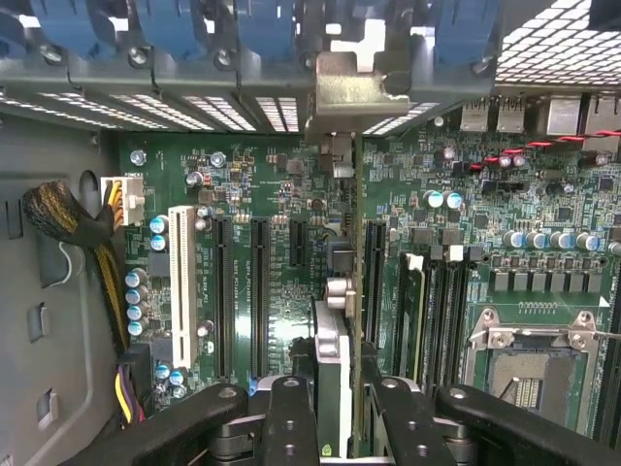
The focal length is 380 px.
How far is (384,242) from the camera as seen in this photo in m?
0.201

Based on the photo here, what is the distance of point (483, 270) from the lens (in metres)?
0.212

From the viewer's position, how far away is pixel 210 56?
0.090m

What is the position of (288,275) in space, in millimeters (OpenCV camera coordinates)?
(-11, 21, 210)

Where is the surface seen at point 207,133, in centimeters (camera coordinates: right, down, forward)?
(-5.3, -5.4, 19.9)

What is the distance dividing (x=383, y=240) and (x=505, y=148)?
8.1cm

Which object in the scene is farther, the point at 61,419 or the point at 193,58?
the point at 61,419

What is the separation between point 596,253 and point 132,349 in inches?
10.37

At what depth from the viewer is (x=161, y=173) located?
0.660ft

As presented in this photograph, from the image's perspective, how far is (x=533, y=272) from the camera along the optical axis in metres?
0.211

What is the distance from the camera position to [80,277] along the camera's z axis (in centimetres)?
18.1

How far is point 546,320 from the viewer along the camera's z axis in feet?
0.710

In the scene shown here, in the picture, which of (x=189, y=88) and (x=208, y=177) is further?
(x=208, y=177)

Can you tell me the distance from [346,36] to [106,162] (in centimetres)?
15.8

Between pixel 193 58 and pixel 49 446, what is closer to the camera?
pixel 193 58

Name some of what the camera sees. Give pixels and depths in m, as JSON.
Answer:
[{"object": "gpu", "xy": [329, 335], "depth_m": 0.136}, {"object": "processor socket", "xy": [529, 359], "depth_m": 0.218}, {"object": "motherboard", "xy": [281, 175], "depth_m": 0.202}]

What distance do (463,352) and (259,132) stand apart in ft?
0.547

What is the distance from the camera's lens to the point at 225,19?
0.285 feet
